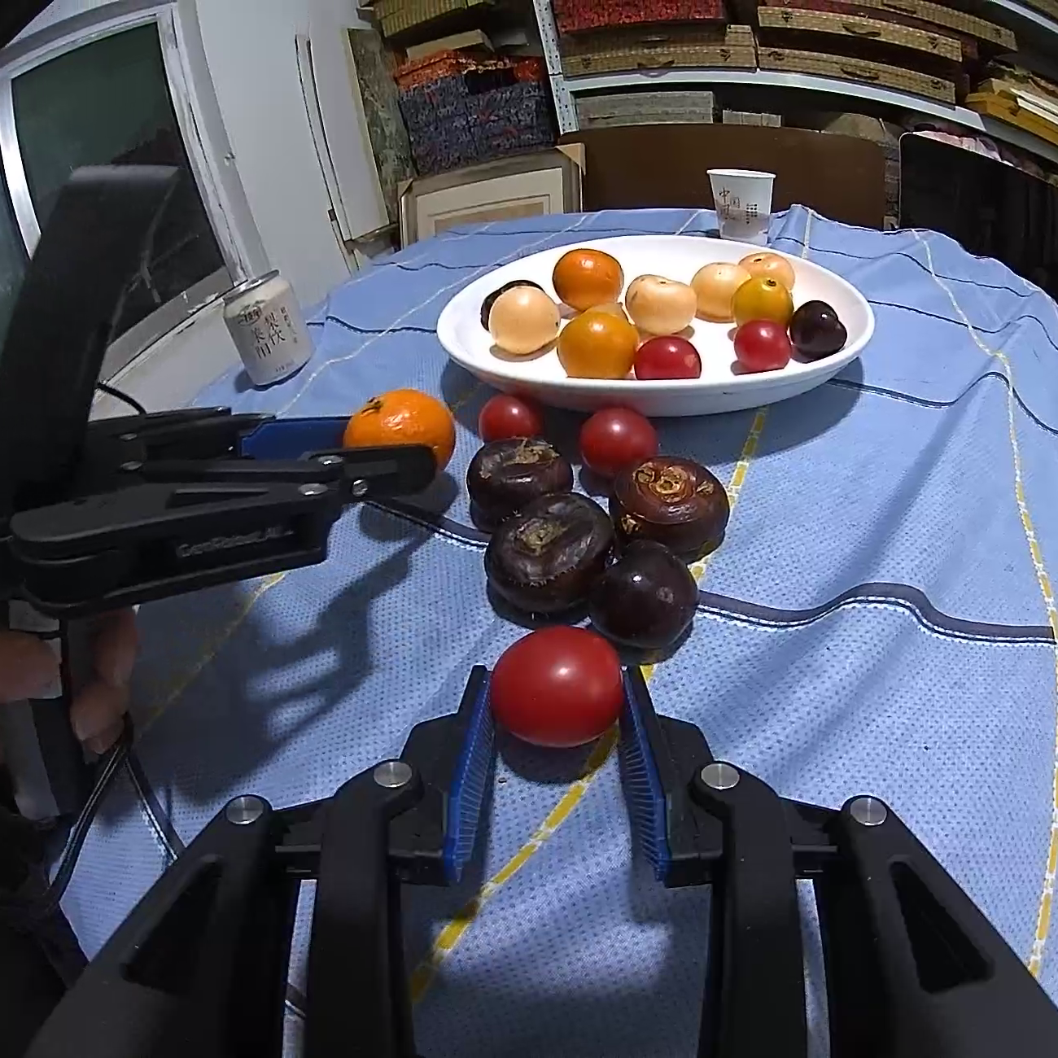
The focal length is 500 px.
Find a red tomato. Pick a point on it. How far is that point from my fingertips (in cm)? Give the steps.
Where the fingertips would meet: pixel (562, 693), depth ≈ 12.9 cm
Red tomato: pixel (557, 684), depth ≈ 10.7 cm
Ahead = object depth - fingertip depth = 10.7 - 12.9 = -2.2 cm
Right of the fingertips ≈ -0.1 cm
Down from the fingertips ≈ -0.8 cm
Straight-line distance = √(ahead² + right² + down²) = √((-2.2)² + (-0.1)² + (-0.8)²) = 2.3 cm
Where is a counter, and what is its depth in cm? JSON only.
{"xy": [922, 505], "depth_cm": 14.7}
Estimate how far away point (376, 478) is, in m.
0.148
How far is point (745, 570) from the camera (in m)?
0.160
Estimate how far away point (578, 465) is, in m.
0.210
